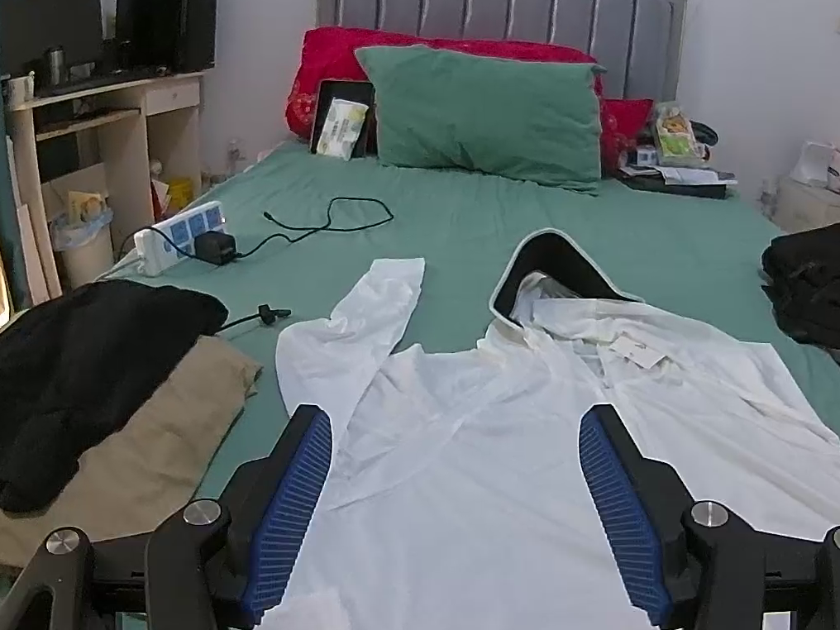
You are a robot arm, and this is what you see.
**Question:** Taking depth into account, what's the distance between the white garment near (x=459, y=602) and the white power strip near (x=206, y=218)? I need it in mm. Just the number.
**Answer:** 725

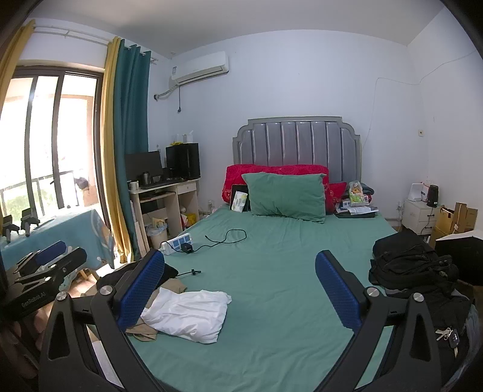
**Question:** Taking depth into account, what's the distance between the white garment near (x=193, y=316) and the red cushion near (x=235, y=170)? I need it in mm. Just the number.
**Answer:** 1469

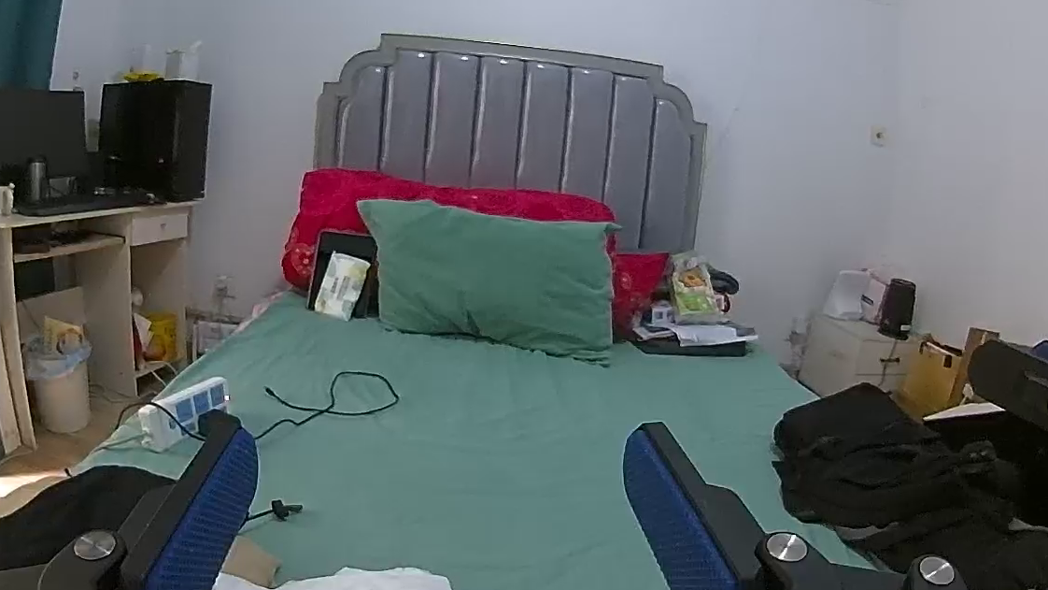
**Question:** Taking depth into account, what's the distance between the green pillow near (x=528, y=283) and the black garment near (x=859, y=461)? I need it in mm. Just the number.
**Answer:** 919

